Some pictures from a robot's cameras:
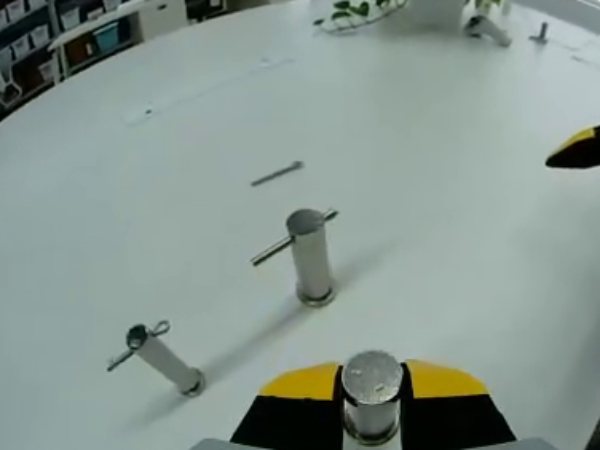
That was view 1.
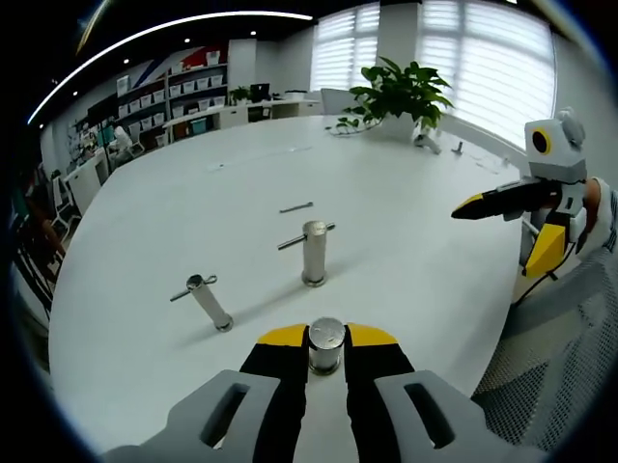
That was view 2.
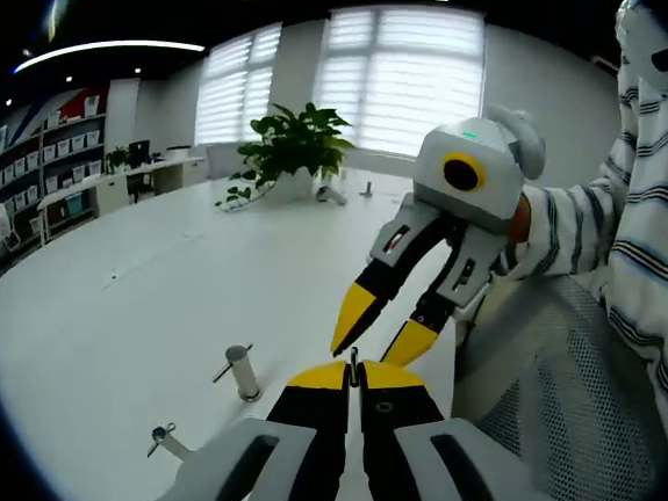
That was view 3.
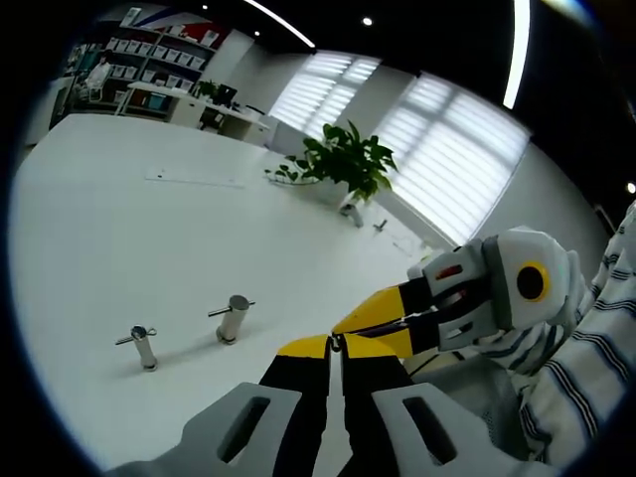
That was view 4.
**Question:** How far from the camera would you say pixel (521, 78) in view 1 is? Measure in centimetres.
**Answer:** Roughly 45.2cm.

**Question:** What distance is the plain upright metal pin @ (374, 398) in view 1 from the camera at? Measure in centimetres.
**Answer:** 9.4cm or so.

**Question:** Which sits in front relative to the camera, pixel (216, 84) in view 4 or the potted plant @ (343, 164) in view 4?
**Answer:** The potted plant @ (343, 164) in view 4.

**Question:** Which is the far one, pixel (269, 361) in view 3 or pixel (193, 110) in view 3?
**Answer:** Pixel (193, 110) in view 3 is further.

